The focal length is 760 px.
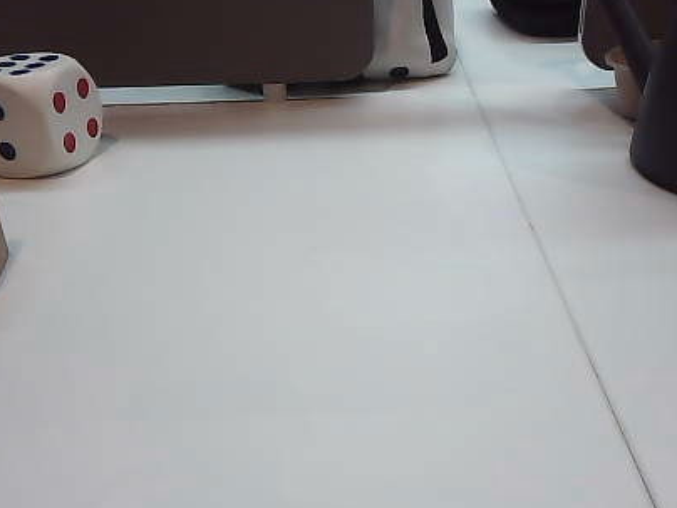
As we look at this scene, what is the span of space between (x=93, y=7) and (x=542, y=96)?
0.436 metres

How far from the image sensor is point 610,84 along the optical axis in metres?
0.765

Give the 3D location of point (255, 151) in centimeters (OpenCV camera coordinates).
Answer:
(-7.0, -8.7, 64.7)

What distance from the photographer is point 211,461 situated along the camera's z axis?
0.331m

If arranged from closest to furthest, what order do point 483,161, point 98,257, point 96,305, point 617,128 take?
1. point 96,305
2. point 98,257
3. point 483,161
4. point 617,128

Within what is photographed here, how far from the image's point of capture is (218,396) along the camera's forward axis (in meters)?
0.368

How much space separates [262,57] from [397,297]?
388mm

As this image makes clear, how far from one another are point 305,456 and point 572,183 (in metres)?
0.332

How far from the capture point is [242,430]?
0.347m

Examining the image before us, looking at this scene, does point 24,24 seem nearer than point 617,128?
No

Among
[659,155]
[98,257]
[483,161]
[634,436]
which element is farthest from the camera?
[483,161]

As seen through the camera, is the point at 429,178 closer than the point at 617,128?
Yes

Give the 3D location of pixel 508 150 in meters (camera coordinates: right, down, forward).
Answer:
(0.141, -0.086, 0.626)

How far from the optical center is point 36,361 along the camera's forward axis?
15.75 inches

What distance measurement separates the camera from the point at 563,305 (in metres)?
0.422

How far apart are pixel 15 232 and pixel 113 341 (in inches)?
6.66

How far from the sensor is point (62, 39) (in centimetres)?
73.4

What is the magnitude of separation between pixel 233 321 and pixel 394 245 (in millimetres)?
124

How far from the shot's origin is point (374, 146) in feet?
2.123

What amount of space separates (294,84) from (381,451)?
1.736ft

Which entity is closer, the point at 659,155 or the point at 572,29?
the point at 659,155

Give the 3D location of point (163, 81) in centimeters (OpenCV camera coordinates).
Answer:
(-17.2, -17.0, 75.5)

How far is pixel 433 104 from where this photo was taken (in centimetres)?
73.5
